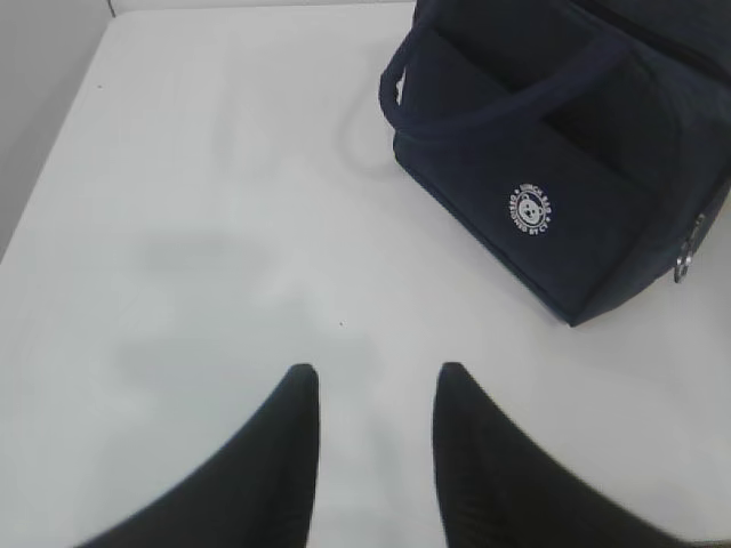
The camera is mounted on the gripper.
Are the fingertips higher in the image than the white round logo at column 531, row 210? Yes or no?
No
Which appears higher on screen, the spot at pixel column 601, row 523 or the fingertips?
The fingertips
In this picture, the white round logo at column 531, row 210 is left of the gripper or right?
Right
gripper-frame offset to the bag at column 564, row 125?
Right by 4.2 inches, up by 1.2 inches, forward by 8.8 inches
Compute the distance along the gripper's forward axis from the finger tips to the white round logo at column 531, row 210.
About 10.1 inches
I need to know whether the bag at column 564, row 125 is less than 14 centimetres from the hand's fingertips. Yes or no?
No
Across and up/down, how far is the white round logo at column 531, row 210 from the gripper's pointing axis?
Right by 4.1 inches, down by 1.1 inches
